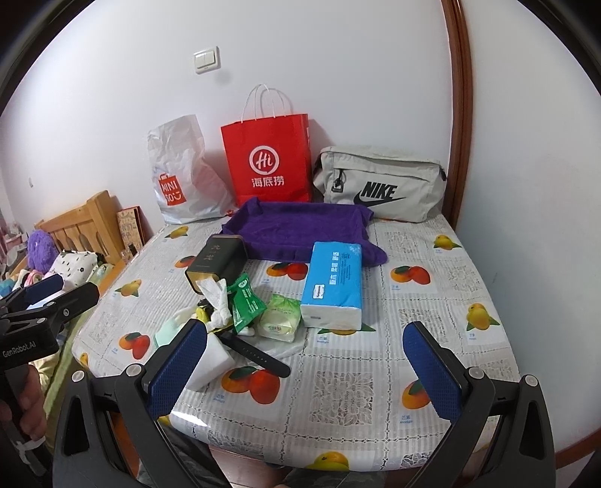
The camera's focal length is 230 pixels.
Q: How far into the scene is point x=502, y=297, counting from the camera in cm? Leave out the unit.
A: 45.0
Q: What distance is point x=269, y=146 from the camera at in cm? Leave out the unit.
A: 57.4
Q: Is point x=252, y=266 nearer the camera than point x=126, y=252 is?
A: yes
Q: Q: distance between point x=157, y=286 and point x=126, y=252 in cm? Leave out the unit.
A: 56.9
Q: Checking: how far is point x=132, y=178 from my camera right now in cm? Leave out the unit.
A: 76.7
